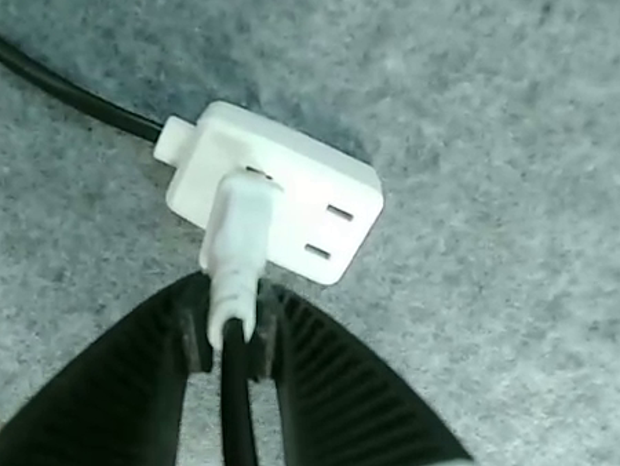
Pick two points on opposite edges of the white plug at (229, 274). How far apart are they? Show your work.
True size ≈ 3.7 cm
Edge pixels: (213, 350), (252, 172)
Size in the image = √((252 − 213)² + (350 − 172)²) = 182 px
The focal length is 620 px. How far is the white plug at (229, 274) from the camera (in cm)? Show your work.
Depth = focal length × true size / size in the image = 620 × 3.7 / 182 = 12.6 cm
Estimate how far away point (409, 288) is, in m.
0.16
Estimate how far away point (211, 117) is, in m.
0.13
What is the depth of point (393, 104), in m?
0.14
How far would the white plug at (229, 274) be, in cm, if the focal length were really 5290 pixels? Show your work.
Depth = focal length × true size / size in the image = 5290 × 3.7 / 182 = 107.5 cm
